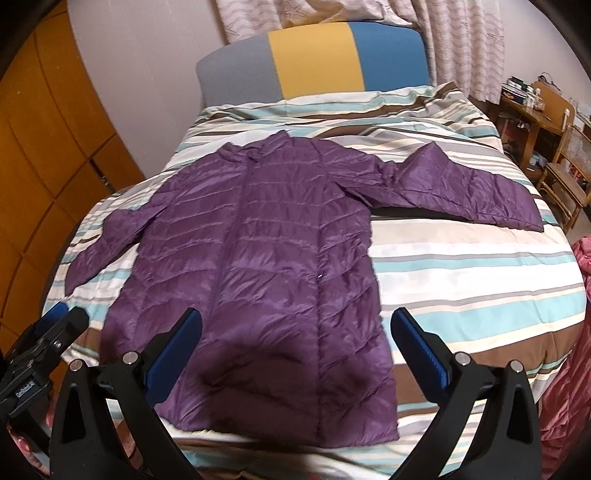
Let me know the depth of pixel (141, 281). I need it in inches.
13.0in.

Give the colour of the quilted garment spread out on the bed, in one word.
Purple

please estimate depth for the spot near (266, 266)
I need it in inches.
12.7in.

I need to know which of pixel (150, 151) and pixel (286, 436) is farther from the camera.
Pixel (150, 151).

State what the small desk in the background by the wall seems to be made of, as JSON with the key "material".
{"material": "wood"}

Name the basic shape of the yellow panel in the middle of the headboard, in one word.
Rectangle

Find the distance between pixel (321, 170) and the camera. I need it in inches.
17.7in.

